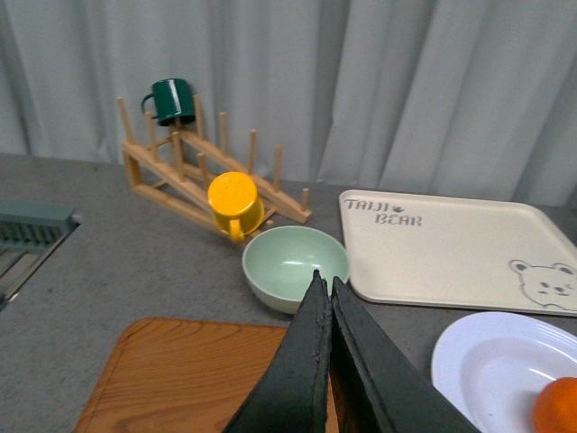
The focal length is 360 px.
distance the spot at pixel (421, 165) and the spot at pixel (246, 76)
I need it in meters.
0.363 meters

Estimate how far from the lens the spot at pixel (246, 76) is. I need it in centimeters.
62.9 centimeters

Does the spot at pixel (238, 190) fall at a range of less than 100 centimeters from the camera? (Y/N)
Y

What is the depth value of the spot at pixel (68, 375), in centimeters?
36.9 centimeters

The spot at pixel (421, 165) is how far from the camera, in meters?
0.685 meters

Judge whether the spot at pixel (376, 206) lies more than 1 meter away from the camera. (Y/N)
N

